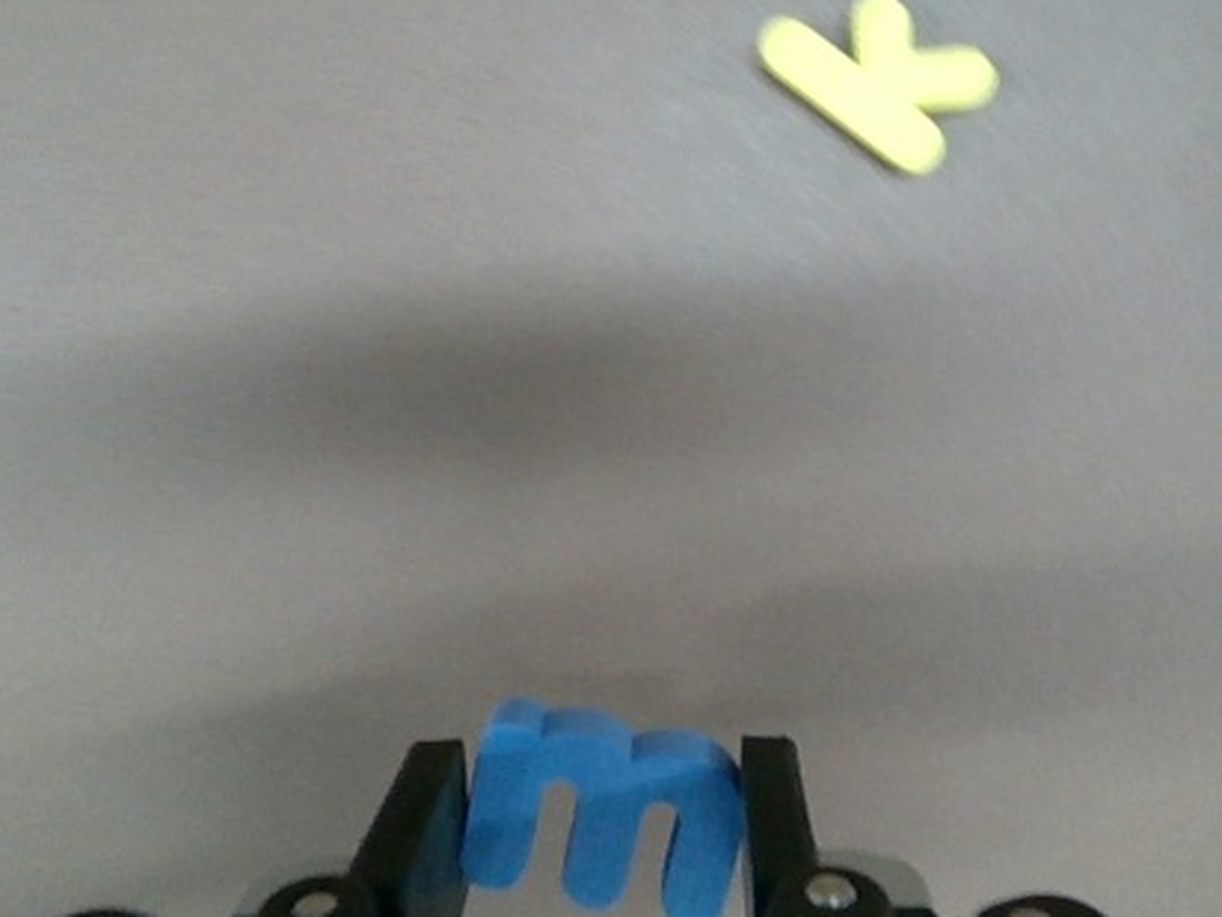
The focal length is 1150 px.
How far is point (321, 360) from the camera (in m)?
0.194
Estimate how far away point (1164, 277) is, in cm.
19.1
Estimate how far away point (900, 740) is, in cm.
20.1
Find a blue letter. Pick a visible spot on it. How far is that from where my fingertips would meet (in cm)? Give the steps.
Where the fingertips would meet: at (600, 796), depth: about 16.4 cm
Blue letter: at (600, 805), depth: about 14.7 cm
Ahead = object depth - fingertip depth = 14.7 - 16.4 = -1.7 cm
Right of the fingertips: about 0.1 cm
Down from the fingertips: about -0.5 cm
Straight-line distance = sqrt(ahead^2 + right^2 + down^2) = sqrt((-1.7)^2 + 0.1^2 + (-0.5)^2) = 1.8 cm
